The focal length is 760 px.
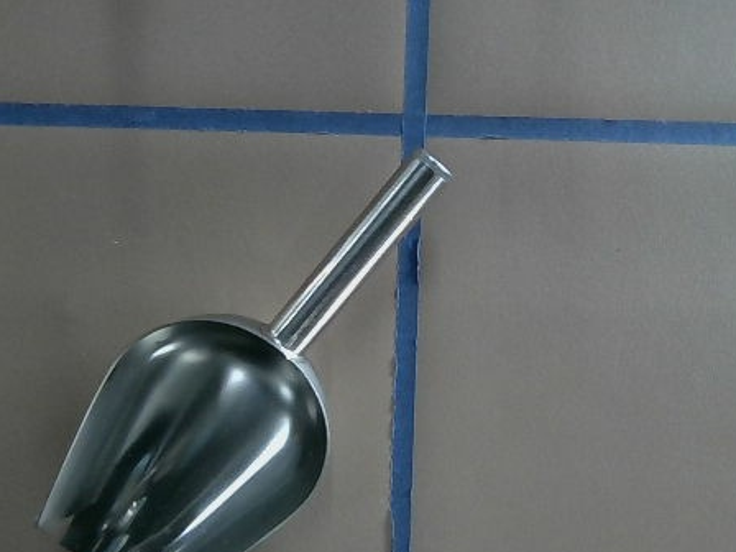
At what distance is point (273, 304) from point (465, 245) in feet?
0.301

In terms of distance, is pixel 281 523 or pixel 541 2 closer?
pixel 281 523

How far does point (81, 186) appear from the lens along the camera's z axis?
343 mm

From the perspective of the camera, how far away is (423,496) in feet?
1.149

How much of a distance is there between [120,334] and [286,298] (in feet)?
0.256

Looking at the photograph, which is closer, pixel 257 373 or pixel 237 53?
pixel 257 373

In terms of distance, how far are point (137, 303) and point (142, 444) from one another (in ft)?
0.220

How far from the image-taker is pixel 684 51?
1.133 feet

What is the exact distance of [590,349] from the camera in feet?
1.145

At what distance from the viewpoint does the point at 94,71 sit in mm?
342

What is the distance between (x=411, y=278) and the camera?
0.346 meters

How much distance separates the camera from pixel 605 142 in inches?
13.62

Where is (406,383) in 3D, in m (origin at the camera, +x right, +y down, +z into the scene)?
(0.018, 0.050, 0.349)

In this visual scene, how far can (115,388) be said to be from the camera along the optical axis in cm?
31.0

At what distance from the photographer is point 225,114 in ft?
1.127

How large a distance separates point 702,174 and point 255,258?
0.206 meters

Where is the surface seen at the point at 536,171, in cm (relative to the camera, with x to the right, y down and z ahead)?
(7.6, -4.7, 34.6)

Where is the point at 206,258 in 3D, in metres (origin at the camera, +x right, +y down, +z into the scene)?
(-0.074, -0.008, 0.346)

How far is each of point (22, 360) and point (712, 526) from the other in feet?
1.082

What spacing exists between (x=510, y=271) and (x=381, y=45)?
117mm
